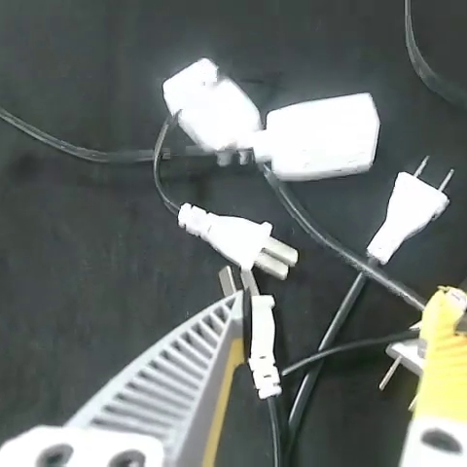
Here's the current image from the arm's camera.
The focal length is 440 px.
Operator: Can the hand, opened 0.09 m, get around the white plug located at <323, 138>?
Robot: yes
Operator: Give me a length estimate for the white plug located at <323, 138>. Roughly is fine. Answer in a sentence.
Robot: The true length of the white plug located at <323, 138>, not its pixel size, is 0.06 m.
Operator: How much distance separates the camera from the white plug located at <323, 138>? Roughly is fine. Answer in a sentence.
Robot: The z-distance from the camera to the white plug located at <323, 138> is 0.20 m.
